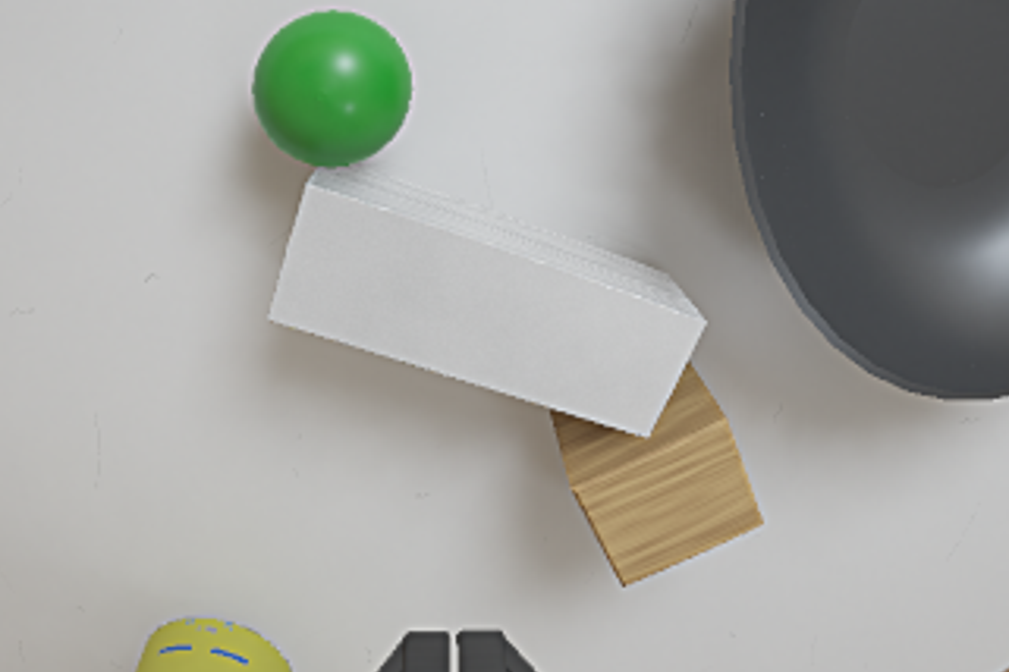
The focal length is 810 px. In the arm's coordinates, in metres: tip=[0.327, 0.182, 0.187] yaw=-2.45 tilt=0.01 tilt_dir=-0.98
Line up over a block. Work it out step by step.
Block: pixel (482, 299)
Going straight down, the gripper lands at: (442, 334)
Offset right in the picture ≈ 0.010 m
Offset up in the picture ≈ 0.010 m
Picture right, in the arm's axes = (cos(yaw), sin(yaw)) = (cos(-2.45), sin(-2.45)) = (-0.770, -0.638)
Picture up, in the arm's axes = (-sin(yaw), cos(yaw)) = (0.638, -0.770)
Move = offset right × picture right + offset up × picture up = 0.010 × (-0.770, -0.638) + 0.010 × (0.638, -0.770) = (-0.001, -0.014) m
New position = tip + move = (0.327, 0.182) + (-0.001, -0.014) = (0.326, 0.168) m
Distance to move = √((-0.001)² + (-0.014)²) = 0.014 m
Lined up to begin with (within 0.02 m)? 0.014 < 0.02, so yes
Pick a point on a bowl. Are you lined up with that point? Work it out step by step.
Bowl: pixel (975, 83)
Going straight down, the gripper lands at: (442, 334)
Offset right in the picture ≈ 0.179 m
Offset up in the picture ≈ 0.073 m
Picture right, in the arm's axes = (cos(yaw), sin(yaw)) = (cos(-2.45), sin(-2.45)) = (-0.770, -0.638)
Picture up, in the arm's axes = (-sin(yaw), cos(yaw)) = (0.638, -0.770)
Move = offset right × picture right + offset up × picture up = 0.179 × (-0.770, -0.638) + 0.073 × (0.638, -0.770) = (-0.091, -0.170) m
New position = tip + move = (0.327, 0.182) + (-0.091, -0.170) = (0.236, 0.012) m
Distance to move = √((-0.091)² + (-0.170)²) = 0.193 m
Lined up (within 0.02 m)? 0.193 ≥ 0.02, so no
